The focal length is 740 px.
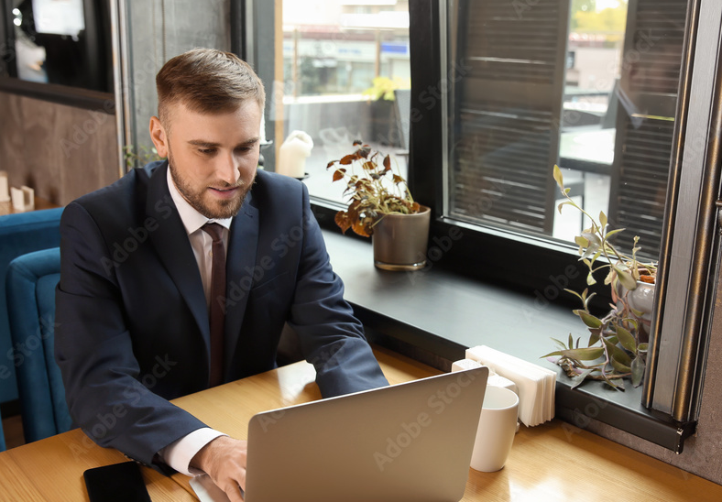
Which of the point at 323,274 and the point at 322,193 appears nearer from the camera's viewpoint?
the point at 323,274

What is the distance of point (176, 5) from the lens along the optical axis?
248 centimetres

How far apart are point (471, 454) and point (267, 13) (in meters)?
1.90

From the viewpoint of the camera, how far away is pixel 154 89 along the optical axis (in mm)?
2545

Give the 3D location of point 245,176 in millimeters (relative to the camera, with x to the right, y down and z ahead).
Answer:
(-235, -151, 1498)

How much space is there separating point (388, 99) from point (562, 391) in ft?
3.72

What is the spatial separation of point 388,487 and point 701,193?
0.64 meters

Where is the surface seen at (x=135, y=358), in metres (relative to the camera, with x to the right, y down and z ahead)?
(-0.45, 0.21, 1.45)

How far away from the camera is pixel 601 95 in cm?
161

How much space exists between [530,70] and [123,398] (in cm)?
118

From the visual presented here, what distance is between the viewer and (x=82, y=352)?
1.35 metres

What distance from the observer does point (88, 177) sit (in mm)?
2863

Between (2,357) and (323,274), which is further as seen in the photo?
(2,357)

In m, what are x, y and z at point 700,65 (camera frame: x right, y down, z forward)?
(0.49, -0.27, 1.09)

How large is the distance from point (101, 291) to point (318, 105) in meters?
1.21

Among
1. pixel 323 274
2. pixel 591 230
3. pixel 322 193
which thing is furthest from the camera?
pixel 322 193

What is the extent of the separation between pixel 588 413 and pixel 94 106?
2.12m

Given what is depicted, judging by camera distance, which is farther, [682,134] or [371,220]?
[371,220]

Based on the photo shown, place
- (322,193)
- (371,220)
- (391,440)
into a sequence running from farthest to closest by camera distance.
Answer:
(322,193) → (371,220) → (391,440)

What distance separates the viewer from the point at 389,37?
7.02 feet

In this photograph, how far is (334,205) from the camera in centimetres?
244

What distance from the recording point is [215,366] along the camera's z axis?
5.33 ft

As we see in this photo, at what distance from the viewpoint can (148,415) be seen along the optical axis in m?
1.23
